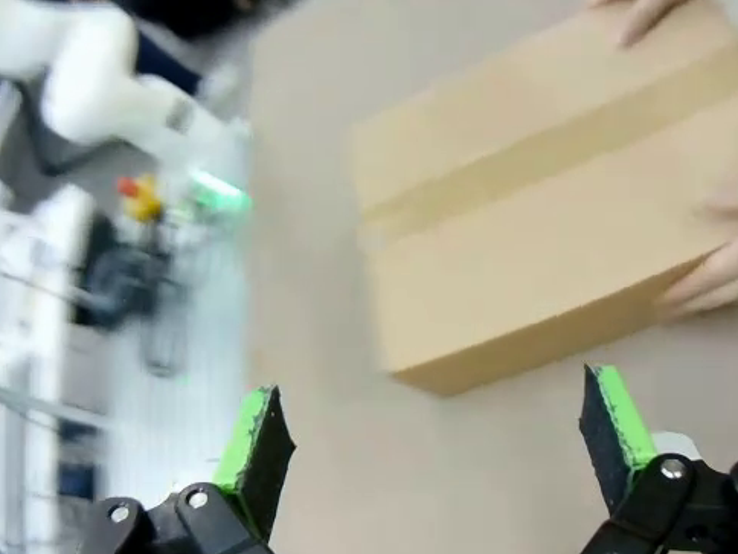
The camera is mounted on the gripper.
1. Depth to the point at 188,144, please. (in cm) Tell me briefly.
About 85.8 cm from the camera.
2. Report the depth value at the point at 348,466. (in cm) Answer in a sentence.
Its depth is about 51.1 cm.
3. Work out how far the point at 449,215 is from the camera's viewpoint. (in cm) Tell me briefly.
Approximately 42.7 cm.
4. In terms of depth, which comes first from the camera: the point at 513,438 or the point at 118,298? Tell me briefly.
Closer: the point at 513,438
